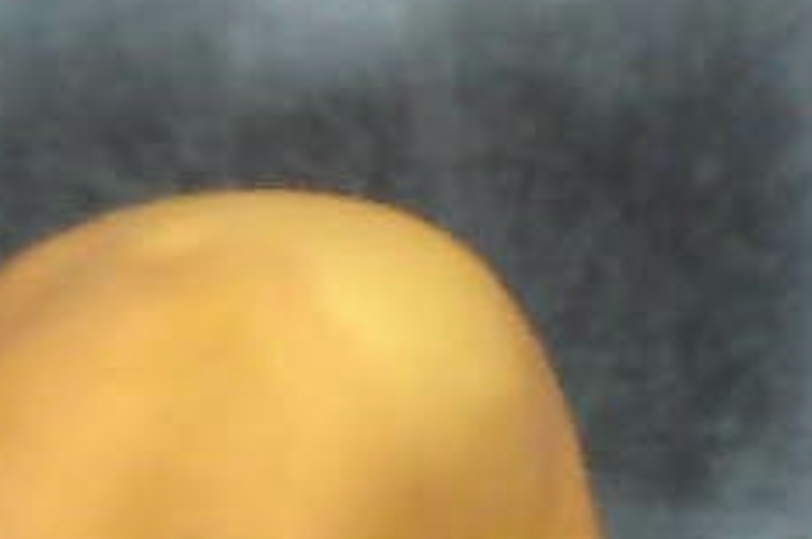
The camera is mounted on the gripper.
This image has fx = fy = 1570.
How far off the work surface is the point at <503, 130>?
Approx. 0.0 inches.
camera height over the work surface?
Approx. 5.9 inches.
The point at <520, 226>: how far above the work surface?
Approx. 0.0 inches.
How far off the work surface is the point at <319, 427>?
Approx. 1.7 inches.
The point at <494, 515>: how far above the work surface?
Approx. 1.5 inches.
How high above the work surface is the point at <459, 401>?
Approx. 1.5 inches.
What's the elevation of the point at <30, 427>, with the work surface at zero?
Approx. 1.8 inches.
